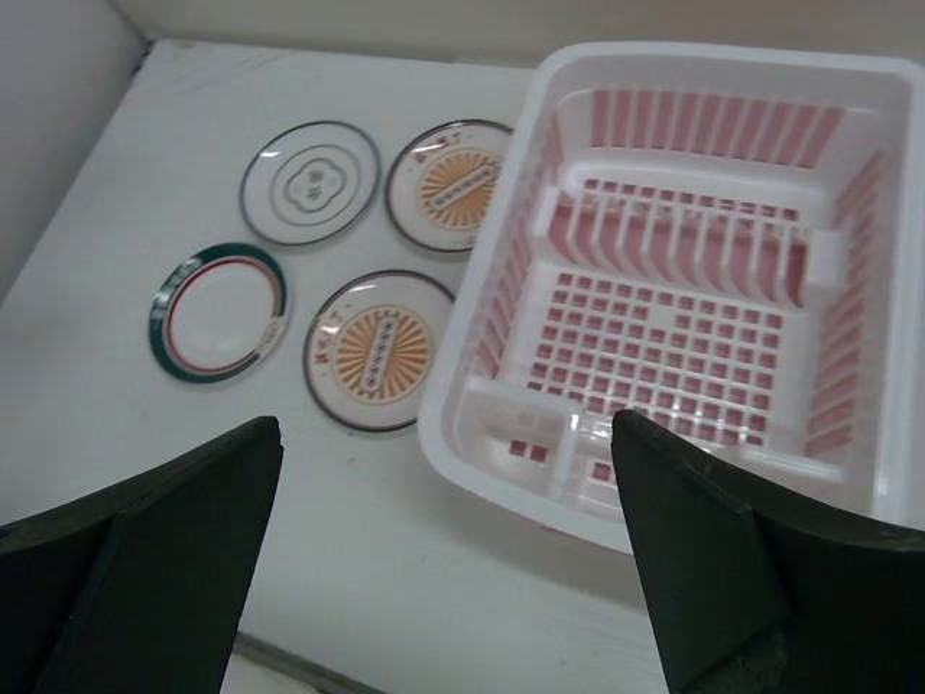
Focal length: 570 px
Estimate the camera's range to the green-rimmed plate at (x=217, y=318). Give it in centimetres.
65.9 centimetres
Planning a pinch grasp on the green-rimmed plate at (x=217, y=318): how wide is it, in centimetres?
17.2 centimetres
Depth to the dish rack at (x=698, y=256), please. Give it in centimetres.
51.8 centimetres
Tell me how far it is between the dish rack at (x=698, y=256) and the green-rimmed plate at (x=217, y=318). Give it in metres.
0.521 metres
